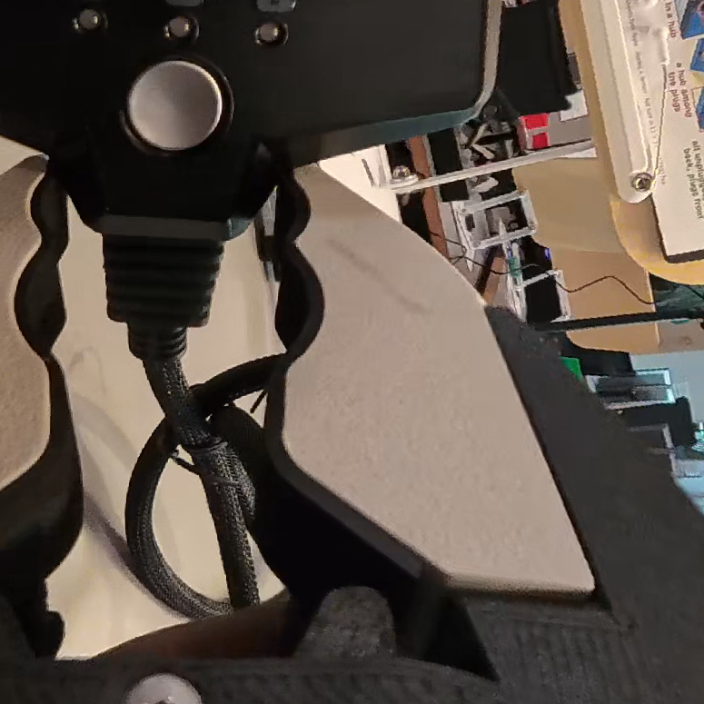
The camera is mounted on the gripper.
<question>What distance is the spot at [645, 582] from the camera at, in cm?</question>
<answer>About 7.4 cm</answer>
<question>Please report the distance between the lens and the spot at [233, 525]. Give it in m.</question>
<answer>About 0.178 m</answer>
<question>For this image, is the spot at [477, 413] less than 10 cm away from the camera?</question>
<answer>Yep</answer>
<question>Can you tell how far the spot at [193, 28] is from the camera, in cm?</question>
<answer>About 9.8 cm</answer>
